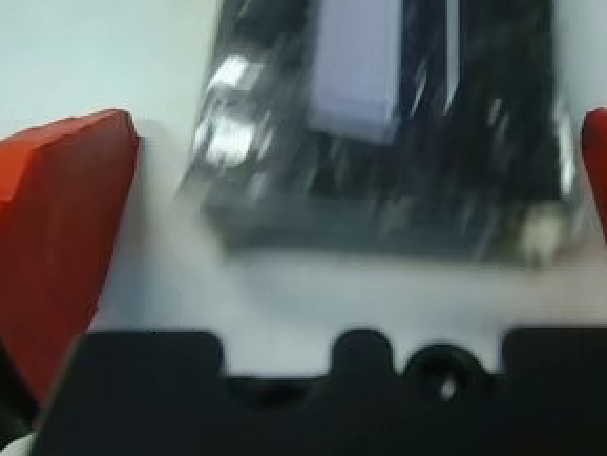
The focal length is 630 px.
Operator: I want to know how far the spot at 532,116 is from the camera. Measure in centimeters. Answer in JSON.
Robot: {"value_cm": 8.8}
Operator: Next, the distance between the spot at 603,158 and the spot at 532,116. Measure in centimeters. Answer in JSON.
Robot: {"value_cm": 2.1}
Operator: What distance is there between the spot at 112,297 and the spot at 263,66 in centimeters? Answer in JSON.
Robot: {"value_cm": 4.4}
